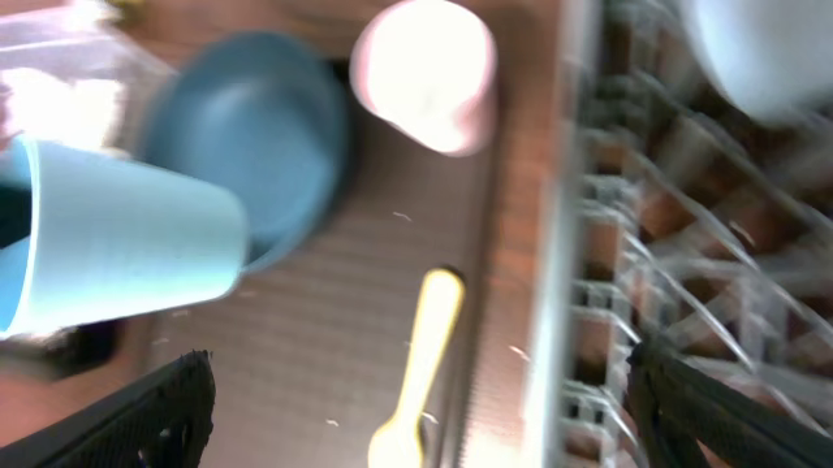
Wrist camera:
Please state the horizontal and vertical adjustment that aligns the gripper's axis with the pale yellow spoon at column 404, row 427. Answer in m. Left 0.007 meters / down 0.172 meters
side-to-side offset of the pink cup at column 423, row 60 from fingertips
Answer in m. Right 0.006 meters
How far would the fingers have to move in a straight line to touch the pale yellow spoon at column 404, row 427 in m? 0.219 meters
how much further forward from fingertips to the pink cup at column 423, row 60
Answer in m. 0.218 meters
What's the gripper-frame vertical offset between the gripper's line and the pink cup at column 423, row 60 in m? Up 0.059 meters
